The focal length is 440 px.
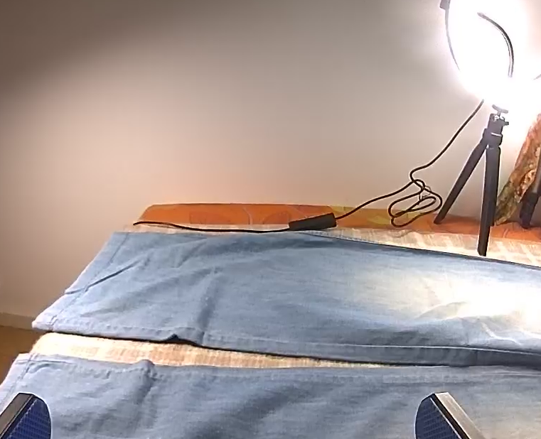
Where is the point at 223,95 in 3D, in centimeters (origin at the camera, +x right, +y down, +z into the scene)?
(-6.8, -18.8, 64.4)

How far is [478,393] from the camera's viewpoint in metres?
0.337

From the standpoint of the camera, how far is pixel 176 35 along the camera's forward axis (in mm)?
607

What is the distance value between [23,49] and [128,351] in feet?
1.822

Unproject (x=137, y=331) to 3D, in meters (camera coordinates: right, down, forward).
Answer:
(-0.133, 0.111, 0.416)

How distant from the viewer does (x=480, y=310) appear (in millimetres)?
449

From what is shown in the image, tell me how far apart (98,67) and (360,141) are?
424mm

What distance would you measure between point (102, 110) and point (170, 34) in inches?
6.68

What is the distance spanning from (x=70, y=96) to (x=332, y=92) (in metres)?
0.420

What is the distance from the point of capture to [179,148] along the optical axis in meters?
0.688

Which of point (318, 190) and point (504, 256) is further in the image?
point (318, 190)

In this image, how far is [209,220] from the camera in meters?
0.658

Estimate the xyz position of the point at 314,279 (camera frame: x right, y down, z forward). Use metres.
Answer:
(0.052, 0.069, 0.506)

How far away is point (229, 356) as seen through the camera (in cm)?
39.1

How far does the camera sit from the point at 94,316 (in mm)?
436

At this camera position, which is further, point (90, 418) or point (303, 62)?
point (303, 62)

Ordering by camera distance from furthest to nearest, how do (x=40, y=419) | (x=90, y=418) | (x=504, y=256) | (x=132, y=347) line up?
(x=504, y=256) > (x=132, y=347) > (x=90, y=418) > (x=40, y=419)

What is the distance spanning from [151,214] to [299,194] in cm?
23.8

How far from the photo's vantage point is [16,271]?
829mm

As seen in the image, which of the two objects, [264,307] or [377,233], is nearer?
[264,307]

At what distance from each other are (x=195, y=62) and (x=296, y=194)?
0.857ft

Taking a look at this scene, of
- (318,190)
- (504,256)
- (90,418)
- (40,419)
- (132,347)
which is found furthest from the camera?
(318,190)

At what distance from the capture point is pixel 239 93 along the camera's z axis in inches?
25.22
